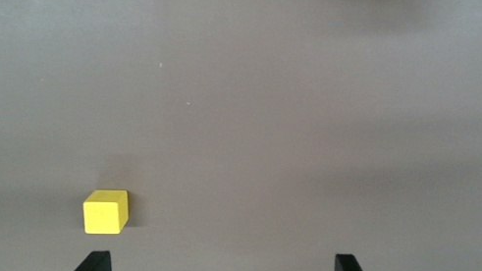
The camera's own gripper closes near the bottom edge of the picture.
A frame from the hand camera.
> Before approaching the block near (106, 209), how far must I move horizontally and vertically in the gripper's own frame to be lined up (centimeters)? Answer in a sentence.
In the gripper's frame, pointing the fingers straight at the block near (106, 209) calls for a shift of 19.4 cm left and 10.5 cm down.
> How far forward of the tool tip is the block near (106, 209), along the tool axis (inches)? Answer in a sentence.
Ignoring sideways offset, the block near (106, 209) is ahead of the fingertips along the gripper's pointing direction by 14.6 in.
